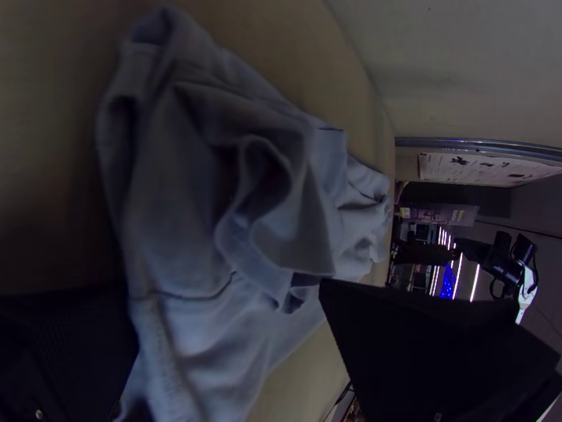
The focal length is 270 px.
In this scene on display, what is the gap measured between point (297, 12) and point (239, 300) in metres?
0.27

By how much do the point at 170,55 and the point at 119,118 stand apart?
3.5 cm

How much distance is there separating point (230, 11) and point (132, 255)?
155 mm

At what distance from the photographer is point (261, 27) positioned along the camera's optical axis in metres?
0.17

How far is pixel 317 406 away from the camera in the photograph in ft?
1.26

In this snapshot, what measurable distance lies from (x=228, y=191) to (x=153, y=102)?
4.7 centimetres

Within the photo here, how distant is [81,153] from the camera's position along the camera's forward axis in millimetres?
76

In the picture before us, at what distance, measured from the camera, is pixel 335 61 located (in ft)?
1.04

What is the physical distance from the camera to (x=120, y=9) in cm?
7.6

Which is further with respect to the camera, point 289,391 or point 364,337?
point 289,391

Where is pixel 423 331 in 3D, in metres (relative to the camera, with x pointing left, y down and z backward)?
(-0.035, 0.028, -0.053)

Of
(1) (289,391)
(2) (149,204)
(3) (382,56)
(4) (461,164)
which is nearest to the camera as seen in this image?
(2) (149,204)

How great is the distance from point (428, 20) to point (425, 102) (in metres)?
0.36

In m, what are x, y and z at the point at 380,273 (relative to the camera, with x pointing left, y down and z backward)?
(-0.290, 0.175, -0.726)

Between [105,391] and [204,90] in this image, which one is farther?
[204,90]

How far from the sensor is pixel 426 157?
1229mm

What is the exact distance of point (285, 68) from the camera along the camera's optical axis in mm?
197

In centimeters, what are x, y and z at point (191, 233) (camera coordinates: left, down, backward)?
(3.3, 0.8, -9.7)

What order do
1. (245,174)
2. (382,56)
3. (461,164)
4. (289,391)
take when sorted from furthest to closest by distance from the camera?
(461,164) > (382,56) > (289,391) > (245,174)

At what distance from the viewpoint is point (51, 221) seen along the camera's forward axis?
0.220 feet

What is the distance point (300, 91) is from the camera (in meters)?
0.22

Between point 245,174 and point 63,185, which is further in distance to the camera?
point 245,174

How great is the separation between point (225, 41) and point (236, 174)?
0.09 meters
